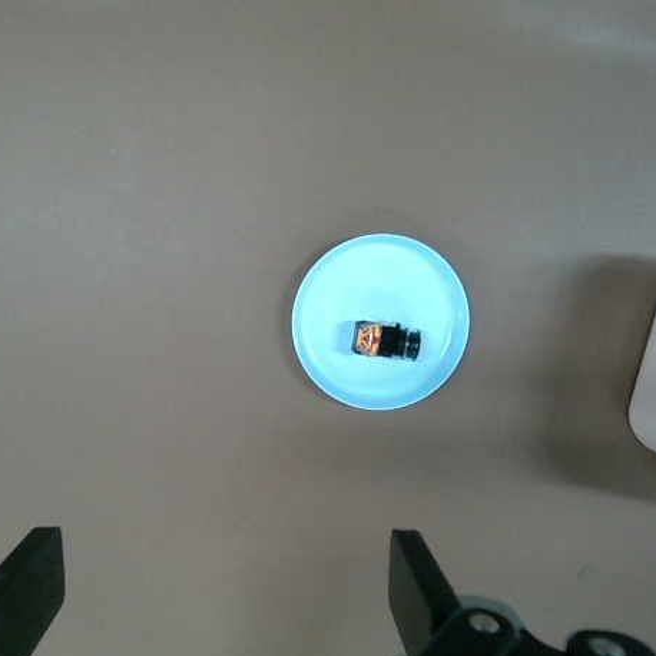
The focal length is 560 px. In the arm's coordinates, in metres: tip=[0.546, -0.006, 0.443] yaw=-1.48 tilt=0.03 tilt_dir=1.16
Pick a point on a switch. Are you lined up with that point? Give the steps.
Switch: at (383, 338)
Going straight down, the gripper lands at: (263, 376)
Error right in the picture ~ 0.123 m
Error up in the picture ~ 0.041 m
Picture right, in the arm's axes = (cos(yaw), sin(yaw)) = (cos(-1.48), sin(-1.48)) = (0.091, -0.996)
Picture up, in the arm's axes = (-sin(yaw), cos(yaw)) = (0.996, 0.091)
Move = error right * picture right + error up * picture up = 0.123 * (0.091, -0.996) + 0.041 * (0.996, 0.091) = (0.052, -0.119) m
Target = tip + move = (0.546, -0.006) + (0.052, -0.119) = (0.598, -0.125) m
Length of the move = sqrt(0.052**2 + (-0.119)**2) = 0.130 m
Lined up (within 0.02 m)? 0.130 >= 0.02, so no
